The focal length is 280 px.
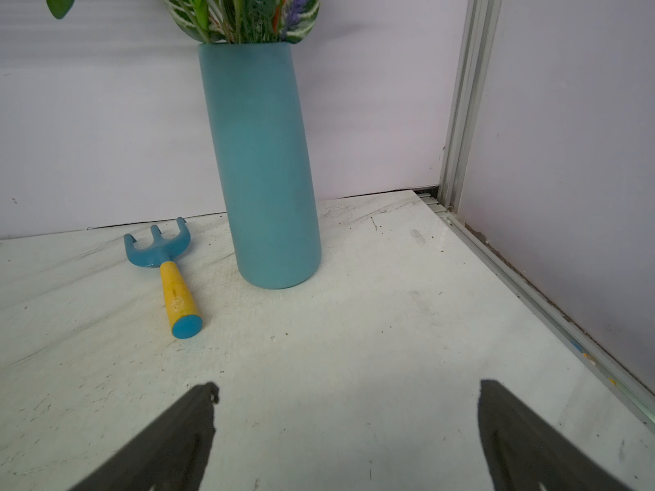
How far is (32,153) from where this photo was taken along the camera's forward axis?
37.2 cm

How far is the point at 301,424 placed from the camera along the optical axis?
20.3 centimetres

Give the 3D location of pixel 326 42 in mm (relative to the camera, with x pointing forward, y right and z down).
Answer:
(363, 0, -253)

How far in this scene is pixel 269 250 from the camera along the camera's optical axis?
280 millimetres

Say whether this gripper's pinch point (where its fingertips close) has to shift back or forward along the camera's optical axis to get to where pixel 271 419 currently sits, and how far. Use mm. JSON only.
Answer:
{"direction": "forward", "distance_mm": 112}

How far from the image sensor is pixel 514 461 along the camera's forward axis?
0.252 feet

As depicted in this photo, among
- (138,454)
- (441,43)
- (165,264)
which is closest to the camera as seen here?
(138,454)

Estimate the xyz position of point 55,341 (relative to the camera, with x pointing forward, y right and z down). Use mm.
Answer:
(274, -254, 84)

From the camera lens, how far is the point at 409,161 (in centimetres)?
47.3

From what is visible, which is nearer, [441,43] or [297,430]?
[297,430]

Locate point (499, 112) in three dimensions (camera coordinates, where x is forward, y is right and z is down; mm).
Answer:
(371, 243, -175)

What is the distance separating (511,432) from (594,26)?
365 millimetres

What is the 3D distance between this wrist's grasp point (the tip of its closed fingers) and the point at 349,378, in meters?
0.142

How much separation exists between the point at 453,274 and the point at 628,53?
243 mm

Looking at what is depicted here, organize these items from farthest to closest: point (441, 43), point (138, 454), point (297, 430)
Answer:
point (441, 43)
point (297, 430)
point (138, 454)

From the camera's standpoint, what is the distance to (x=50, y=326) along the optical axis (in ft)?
0.949

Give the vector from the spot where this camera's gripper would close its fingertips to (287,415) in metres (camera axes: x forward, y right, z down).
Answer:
(0.113, -0.035, 0.069)

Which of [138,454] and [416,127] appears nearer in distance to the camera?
[138,454]

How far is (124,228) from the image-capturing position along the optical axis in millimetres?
431

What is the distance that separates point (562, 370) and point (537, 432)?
0.218 metres

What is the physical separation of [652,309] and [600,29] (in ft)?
0.817

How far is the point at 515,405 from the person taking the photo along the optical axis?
76 mm

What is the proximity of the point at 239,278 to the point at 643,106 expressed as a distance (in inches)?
16.53

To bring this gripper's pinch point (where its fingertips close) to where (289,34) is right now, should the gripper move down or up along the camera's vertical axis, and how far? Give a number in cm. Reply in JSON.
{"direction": "up", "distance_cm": 20.0}

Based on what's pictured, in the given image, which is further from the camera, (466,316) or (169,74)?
(169,74)

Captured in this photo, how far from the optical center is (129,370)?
24.6cm

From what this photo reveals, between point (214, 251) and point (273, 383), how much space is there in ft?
0.673
